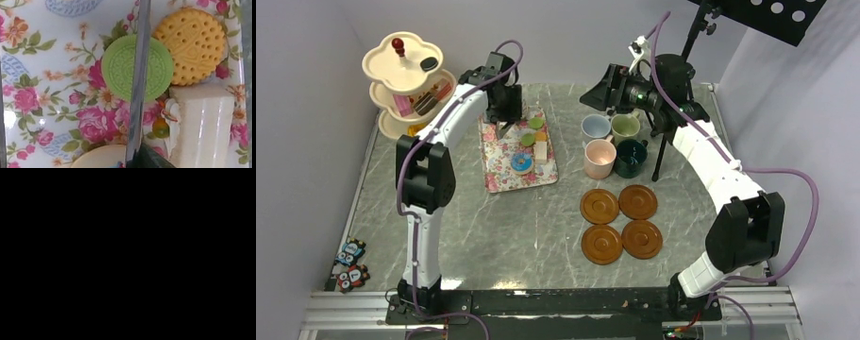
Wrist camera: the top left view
- Could you tell me whether the orange biscuit located at x=190, y=45 would fit into a gap 2.2 in wide?
- Yes.
- distance camera the cream block cake located at x=202, y=131
[inches]
- 9.2 in.
- How far does the camera sit from the orange biscuit located at x=190, y=45 (inches)?
- 9.1 in.
